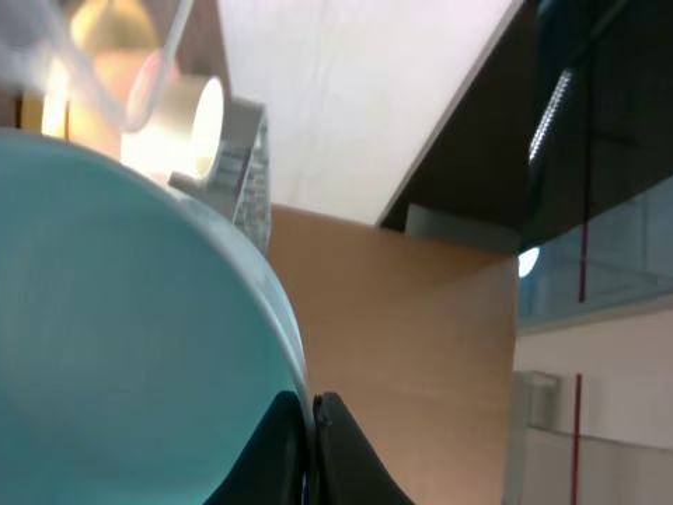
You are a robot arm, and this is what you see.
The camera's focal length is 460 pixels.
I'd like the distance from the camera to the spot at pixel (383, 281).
~1.210 m
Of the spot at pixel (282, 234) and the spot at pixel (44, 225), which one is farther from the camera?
The spot at pixel (282, 234)
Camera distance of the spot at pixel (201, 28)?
~0.547 m
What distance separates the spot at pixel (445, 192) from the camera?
~1.056 m
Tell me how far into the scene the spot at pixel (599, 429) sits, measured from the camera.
~2.052 m
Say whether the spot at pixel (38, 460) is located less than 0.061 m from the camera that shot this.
No
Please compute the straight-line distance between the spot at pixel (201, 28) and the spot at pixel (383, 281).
~0.803 m
